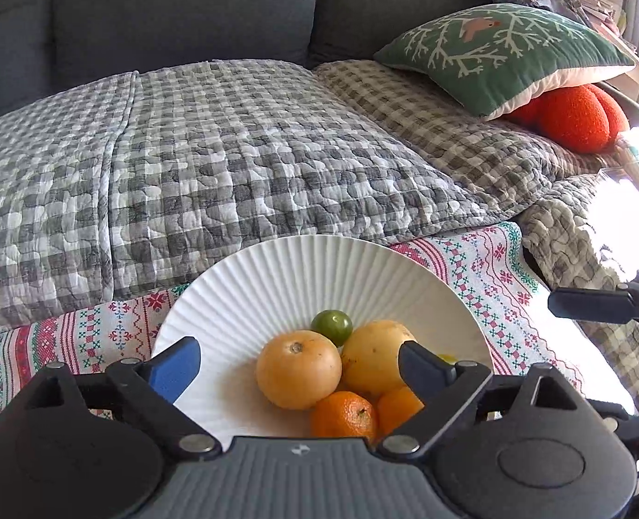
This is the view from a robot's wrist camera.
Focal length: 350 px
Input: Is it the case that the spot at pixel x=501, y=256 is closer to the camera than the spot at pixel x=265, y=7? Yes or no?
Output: Yes
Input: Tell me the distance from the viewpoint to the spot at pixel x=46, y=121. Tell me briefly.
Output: I'd say 37.5 cm.
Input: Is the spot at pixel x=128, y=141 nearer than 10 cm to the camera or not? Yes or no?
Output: No
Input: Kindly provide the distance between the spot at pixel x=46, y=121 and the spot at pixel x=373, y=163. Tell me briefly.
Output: Roughly 48.6 cm in a straight line.
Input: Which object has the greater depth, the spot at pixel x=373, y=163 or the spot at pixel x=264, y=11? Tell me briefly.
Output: It's the spot at pixel x=264, y=11.
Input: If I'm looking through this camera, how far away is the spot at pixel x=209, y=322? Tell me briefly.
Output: Close to 21.4 cm.
